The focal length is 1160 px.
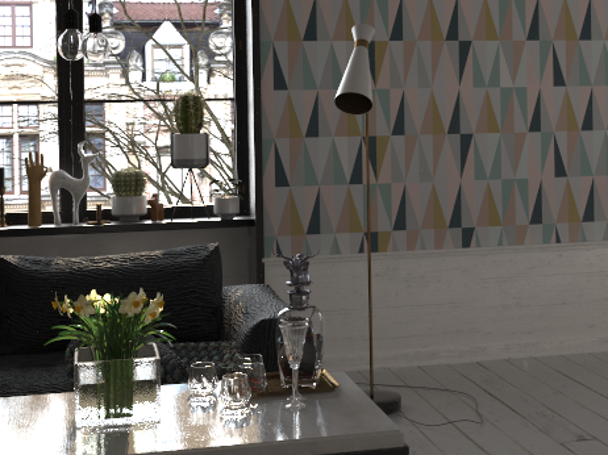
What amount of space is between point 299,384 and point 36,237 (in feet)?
9.34

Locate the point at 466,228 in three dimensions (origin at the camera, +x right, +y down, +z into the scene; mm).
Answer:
(852, 4, 6082)

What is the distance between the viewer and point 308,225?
19.5ft

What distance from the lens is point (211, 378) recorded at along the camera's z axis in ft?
11.3

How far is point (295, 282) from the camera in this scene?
137 inches

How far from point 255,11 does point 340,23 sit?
439 mm

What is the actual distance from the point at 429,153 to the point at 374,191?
353mm

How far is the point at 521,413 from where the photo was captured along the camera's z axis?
5062mm

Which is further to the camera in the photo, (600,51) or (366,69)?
(600,51)

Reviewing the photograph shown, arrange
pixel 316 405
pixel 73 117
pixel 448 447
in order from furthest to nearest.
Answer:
1. pixel 73 117
2. pixel 448 447
3. pixel 316 405

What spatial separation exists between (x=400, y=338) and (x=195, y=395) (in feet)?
8.95

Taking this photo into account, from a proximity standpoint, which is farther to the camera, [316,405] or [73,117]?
[73,117]

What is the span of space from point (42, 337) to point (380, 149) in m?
2.10

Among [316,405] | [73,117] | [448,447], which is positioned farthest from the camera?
[73,117]

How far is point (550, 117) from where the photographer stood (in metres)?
6.11

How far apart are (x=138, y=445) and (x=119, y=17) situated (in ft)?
112

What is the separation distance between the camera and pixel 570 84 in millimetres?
6110

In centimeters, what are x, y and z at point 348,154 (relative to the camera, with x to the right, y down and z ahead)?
(23, -37, 593)

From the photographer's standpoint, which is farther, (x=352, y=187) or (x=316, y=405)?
(x=352, y=187)

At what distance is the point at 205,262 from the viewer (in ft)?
15.6

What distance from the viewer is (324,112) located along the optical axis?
5.89 meters

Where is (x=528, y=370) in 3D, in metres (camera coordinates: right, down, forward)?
(1.13, 0.72, 5.88)

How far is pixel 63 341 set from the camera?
4640 mm
